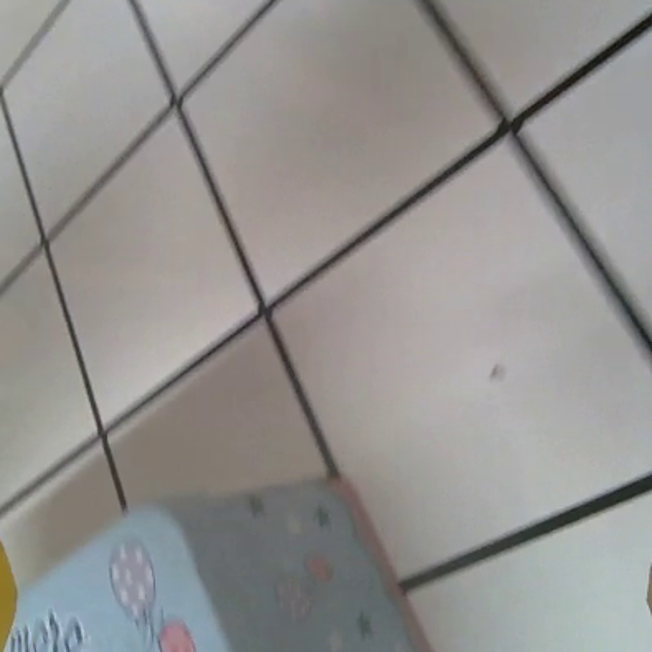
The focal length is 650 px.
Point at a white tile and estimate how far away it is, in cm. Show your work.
Pixel: (342, 103)
Edge pixels: (220, 182), (426, 27)
Apparent span = sqrt((426 - 220)^2 + (182 - 27)^2) = 258 px
Actual span: about 9.1 cm
Distance from the camera = focal length * actual span / apparent span = 650 * 9.1 / 258 = 22.9 cm
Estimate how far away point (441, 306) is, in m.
0.192
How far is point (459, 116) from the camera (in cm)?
19.3
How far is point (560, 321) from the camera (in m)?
0.172
